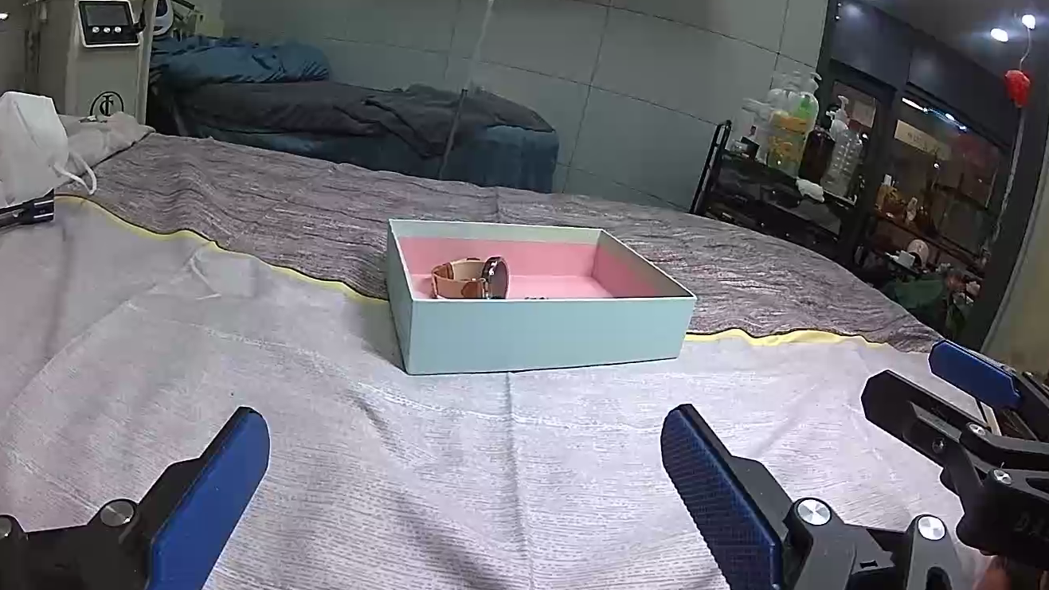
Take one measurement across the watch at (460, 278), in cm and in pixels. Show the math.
Actual size ≈ 5.7 cm
Edges: (433, 280), (508, 277)
Size in pixels = √((508 - 433)² + (280 - 277)²) = 75 px
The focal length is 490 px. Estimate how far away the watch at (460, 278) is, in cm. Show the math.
Depth = focal length · actual size / size in pixels = 490 · 5.7 / 75 = 37.2 cm
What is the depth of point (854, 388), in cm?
28.3
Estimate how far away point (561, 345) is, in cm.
29.7
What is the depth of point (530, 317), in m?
0.282
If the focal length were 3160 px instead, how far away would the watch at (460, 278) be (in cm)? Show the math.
Depth = focal length · actual size / size in pixels = 3160 · 5.7 / 75 = 240.2 cm
